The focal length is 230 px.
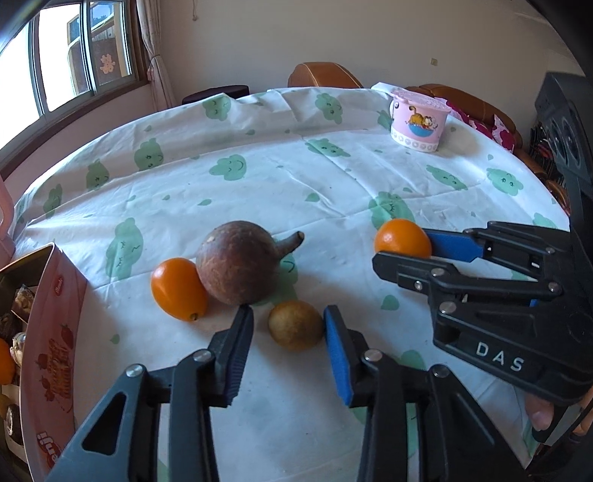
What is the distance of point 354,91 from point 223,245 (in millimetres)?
398

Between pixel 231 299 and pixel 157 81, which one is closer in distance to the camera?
pixel 231 299

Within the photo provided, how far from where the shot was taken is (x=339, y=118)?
1.093 feet

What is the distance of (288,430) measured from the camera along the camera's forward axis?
8.4cm

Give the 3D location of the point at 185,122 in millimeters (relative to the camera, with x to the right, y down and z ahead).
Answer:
(-158, -173, 275)

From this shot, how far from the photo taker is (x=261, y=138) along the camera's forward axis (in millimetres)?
301

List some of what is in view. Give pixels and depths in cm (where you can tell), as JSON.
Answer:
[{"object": "orange fruit", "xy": [0, 360]}, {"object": "small brown fruit", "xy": [295, 325], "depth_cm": 10.4}]

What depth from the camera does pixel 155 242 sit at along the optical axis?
0.550 ft

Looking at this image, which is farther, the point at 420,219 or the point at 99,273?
the point at 420,219

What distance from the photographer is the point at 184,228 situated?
0.588ft

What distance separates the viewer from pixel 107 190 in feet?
0.752

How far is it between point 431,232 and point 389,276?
0.046 meters

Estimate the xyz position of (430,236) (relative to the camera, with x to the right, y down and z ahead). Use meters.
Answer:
(0.091, -0.004, 0.138)

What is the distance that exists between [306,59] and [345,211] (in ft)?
7.761

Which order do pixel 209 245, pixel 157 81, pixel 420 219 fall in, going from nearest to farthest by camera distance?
pixel 209 245 → pixel 420 219 → pixel 157 81

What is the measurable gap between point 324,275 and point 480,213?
0.215 metres

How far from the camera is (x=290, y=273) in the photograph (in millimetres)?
151

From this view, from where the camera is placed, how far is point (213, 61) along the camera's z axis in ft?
5.406
